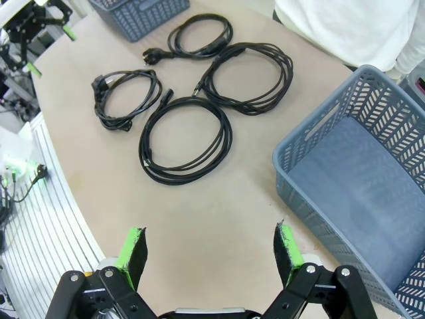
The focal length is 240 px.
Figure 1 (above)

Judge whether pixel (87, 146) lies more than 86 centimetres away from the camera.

no

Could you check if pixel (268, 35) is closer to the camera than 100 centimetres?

yes

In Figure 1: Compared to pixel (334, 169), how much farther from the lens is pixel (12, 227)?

about 25.0 centimetres

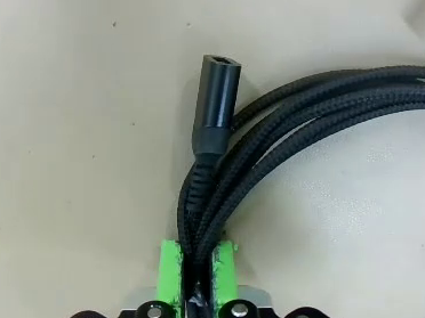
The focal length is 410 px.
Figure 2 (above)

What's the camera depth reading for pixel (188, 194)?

about 14.2 centimetres

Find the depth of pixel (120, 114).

about 14.8 centimetres

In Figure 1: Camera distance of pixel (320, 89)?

about 41.1 centimetres

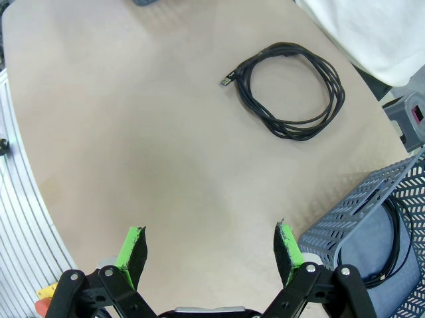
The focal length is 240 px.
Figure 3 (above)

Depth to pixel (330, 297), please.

about 8.4 centimetres

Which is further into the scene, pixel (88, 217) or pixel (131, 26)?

pixel (131, 26)

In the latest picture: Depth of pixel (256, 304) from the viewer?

about 30.7 centimetres

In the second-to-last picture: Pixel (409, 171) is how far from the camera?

about 15.4 centimetres

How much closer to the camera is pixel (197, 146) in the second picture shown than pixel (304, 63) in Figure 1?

30.3 centimetres

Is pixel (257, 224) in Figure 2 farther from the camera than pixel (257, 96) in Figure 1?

no

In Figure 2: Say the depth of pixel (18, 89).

about 14.5 centimetres

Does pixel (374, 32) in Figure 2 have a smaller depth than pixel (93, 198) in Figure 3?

yes

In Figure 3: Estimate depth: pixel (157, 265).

about 31.1 centimetres

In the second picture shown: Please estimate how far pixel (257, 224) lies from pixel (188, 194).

about 3.4 centimetres

